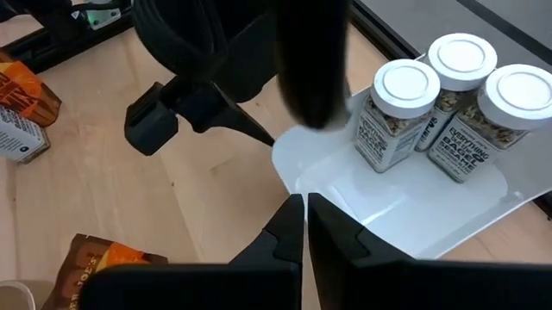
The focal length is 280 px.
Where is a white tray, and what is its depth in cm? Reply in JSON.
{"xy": [424, 211], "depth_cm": 25.9}
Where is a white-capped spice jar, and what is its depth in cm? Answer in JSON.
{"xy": [398, 108], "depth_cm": 19.2}
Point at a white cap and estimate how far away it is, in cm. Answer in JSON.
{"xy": [405, 89], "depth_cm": 19.2}
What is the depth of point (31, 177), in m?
0.356
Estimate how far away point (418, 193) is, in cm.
26.7
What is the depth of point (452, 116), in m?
0.214
